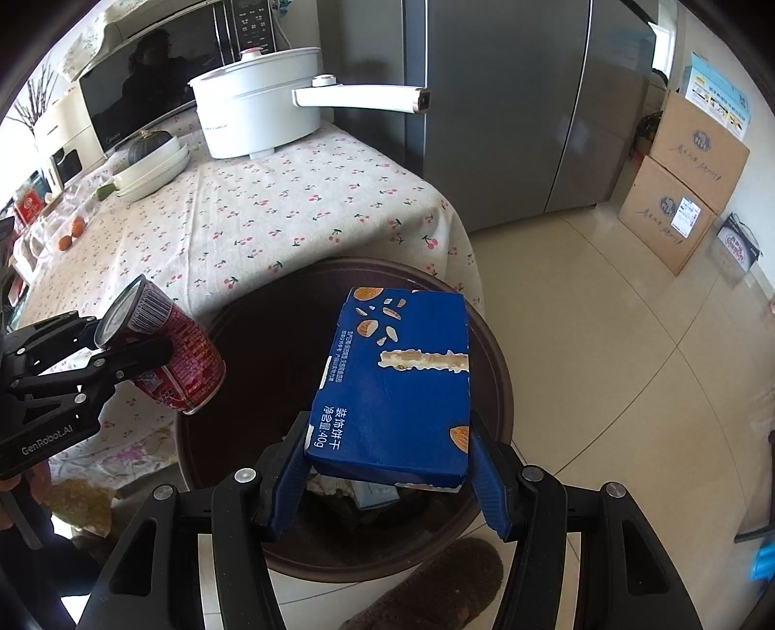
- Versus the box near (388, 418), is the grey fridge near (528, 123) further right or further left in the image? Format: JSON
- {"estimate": "right"}
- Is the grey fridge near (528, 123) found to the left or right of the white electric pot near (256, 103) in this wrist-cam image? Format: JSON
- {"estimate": "right"}
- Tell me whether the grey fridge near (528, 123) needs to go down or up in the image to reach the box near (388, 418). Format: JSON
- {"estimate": "down"}
